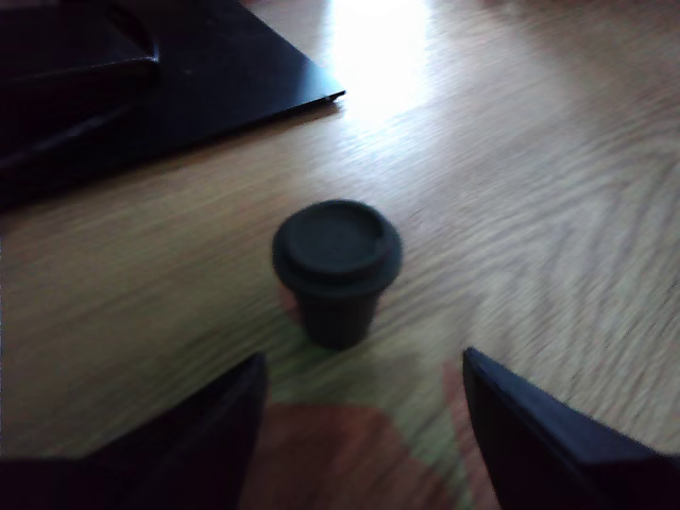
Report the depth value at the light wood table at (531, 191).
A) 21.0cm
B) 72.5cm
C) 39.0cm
A

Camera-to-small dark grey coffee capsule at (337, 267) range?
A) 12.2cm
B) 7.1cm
A

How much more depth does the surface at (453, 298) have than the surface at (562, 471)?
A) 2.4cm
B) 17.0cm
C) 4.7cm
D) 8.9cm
D

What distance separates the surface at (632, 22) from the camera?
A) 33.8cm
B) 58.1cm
A

